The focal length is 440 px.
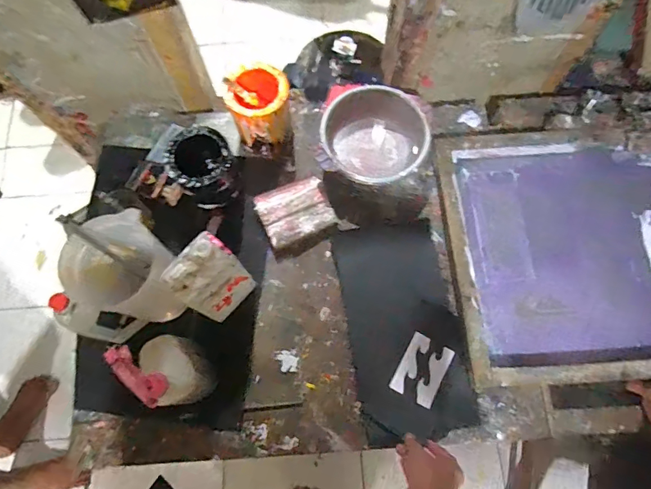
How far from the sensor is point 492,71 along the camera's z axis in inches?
38.14

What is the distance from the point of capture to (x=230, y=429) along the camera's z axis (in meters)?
0.75

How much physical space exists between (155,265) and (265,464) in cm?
92.9

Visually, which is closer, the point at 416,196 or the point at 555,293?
the point at 555,293

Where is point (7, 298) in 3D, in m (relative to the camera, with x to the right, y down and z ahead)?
(-1.118, 0.192, 1.570)

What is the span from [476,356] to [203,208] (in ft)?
1.83

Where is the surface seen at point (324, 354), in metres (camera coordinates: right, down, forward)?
(-0.001, 0.194, 0.782)

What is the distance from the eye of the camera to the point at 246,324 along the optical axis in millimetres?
797

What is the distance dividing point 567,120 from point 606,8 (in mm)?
206

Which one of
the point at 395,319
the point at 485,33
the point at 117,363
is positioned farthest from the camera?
the point at 485,33

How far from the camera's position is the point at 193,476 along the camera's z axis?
4.333ft

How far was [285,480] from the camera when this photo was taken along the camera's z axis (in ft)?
4.23

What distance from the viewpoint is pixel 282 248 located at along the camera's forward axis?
0.82 meters

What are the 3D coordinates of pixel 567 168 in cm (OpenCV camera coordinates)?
(49.1, -15.5, 89.7)

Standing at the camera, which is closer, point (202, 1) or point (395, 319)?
point (395, 319)

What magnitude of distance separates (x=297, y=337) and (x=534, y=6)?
0.71 metres

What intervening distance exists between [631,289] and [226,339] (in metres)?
0.74

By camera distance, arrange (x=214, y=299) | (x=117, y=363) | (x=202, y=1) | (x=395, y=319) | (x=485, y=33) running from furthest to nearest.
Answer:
(x=202, y=1) → (x=485, y=33) → (x=395, y=319) → (x=214, y=299) → (x=117, y=363)

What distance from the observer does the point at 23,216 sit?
1615 millimetres

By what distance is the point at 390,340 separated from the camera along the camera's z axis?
763 millimetres

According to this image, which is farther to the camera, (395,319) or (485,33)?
(485,33)

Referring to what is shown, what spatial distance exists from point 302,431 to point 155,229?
0.46 m

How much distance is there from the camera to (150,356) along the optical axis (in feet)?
2.07
